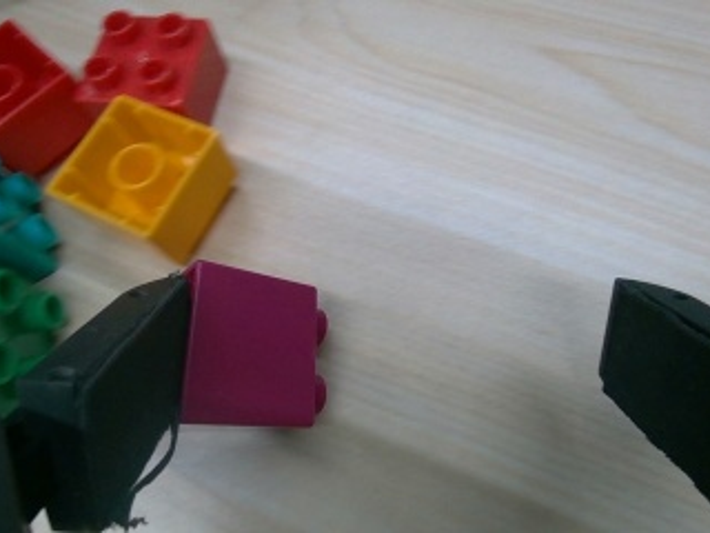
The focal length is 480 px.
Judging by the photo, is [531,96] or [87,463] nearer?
[87,463]

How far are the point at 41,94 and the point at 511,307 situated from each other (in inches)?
5.33

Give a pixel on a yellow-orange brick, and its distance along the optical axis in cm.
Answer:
(138,172), 12.3 cm

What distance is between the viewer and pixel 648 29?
5.93 inches

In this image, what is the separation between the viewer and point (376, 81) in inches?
5.92

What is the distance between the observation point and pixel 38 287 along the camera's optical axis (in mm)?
132

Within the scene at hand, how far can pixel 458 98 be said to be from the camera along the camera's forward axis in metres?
0.146

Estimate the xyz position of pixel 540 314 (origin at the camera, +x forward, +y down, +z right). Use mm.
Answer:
(120, 12, 46)

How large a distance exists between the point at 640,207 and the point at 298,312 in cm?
9.7

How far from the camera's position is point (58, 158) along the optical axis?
146 millimetres

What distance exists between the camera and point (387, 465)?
11.0 cm

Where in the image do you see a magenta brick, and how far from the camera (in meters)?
(251, 345), 0.090 meters

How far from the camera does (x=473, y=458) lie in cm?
10.9

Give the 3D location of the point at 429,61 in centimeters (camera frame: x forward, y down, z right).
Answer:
(15.2, -6.5, 2.3)

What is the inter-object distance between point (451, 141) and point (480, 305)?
5.0cm

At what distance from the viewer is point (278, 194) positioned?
0.453ft

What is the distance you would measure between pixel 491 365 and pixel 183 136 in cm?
9.7

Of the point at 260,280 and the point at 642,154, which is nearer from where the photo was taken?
the point at 260,280

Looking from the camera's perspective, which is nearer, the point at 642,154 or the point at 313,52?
the point at 642,154
